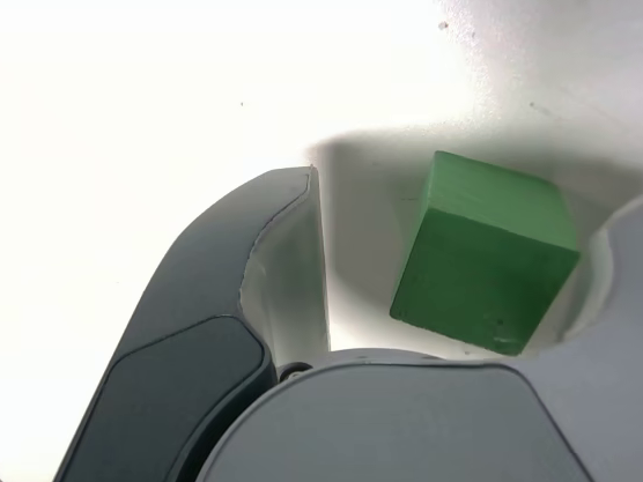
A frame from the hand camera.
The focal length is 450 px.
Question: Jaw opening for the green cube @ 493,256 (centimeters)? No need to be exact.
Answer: 4

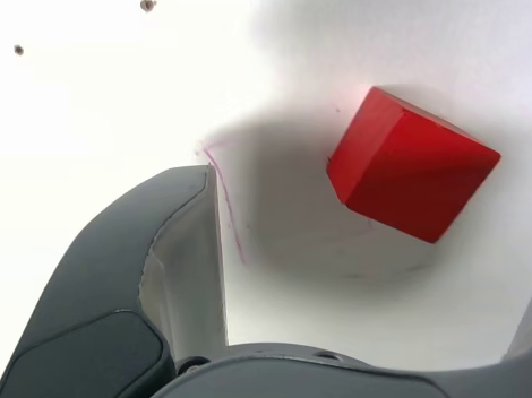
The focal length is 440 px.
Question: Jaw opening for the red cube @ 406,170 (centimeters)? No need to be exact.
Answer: 5

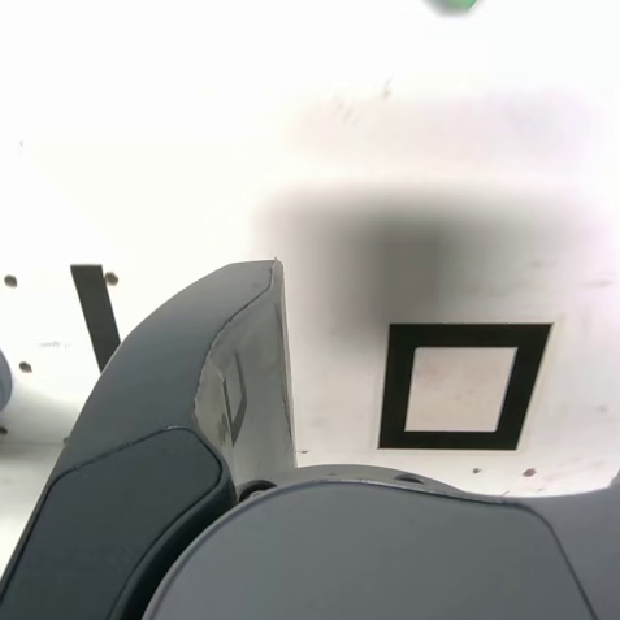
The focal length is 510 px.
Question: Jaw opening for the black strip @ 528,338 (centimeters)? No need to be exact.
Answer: 10

